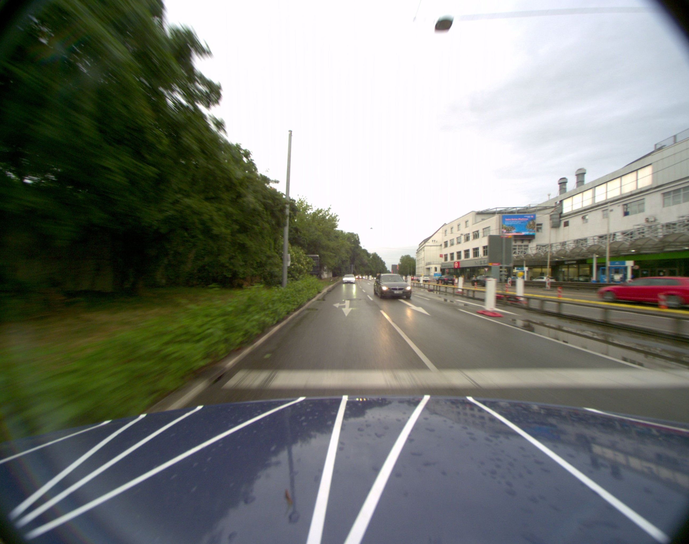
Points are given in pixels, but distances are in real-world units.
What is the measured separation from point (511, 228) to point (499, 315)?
46.3 metres

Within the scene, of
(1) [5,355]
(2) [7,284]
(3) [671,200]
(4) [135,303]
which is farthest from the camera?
(3) [671,200]

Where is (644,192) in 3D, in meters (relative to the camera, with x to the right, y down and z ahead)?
(38.18, -10.50, 30.97)

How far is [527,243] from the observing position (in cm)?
4673

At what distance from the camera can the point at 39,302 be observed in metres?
5.99

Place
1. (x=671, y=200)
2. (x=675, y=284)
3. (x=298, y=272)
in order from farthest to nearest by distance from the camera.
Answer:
(x=671, y=200)
(x=298, y=272)
(x=675, y=284)

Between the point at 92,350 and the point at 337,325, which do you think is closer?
the point at 92,350

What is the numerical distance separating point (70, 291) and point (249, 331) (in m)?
9.83

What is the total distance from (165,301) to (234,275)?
5127 mm

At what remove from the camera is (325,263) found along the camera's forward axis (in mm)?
35189

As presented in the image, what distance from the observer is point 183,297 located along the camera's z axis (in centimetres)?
1085

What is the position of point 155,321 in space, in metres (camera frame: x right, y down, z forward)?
(-5.38, 1.33, 6.85)

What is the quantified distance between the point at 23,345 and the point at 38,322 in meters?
1.58

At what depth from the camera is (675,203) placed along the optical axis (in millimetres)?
29762

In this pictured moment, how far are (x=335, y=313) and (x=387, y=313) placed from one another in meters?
2.10

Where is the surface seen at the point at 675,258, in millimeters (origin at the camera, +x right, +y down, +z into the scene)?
(37488, -1853, 27542)

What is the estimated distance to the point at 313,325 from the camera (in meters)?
7.68

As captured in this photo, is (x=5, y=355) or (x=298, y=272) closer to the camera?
(x=5, y=355)

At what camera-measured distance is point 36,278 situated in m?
8.62

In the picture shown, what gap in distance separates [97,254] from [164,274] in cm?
401

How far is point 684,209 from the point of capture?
27038 mm

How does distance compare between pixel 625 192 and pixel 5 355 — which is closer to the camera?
pixel 5 355

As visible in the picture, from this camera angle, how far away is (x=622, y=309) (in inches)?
447
